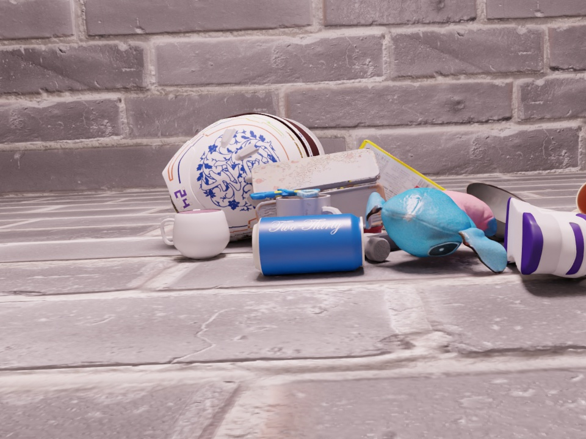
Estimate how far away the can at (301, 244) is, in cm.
76.4
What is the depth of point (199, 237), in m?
0.88
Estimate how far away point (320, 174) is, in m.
0.90
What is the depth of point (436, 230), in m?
0.75
